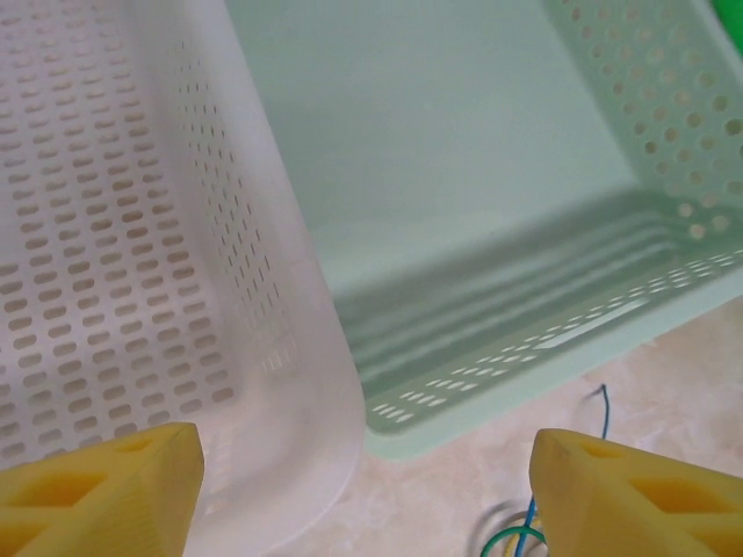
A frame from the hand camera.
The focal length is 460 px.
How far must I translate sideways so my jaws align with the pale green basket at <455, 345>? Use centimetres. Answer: 4.9cm right
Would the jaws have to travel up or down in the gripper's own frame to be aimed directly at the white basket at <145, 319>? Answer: down
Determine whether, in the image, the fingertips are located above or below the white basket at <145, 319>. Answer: below
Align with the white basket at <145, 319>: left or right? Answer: left
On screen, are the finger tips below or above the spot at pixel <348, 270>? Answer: below
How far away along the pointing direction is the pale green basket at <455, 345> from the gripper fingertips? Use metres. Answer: about 0.145m
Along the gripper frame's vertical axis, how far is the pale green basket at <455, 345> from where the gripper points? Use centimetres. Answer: 7.2cm down
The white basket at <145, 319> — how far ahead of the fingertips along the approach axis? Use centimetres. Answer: about 12.8cm
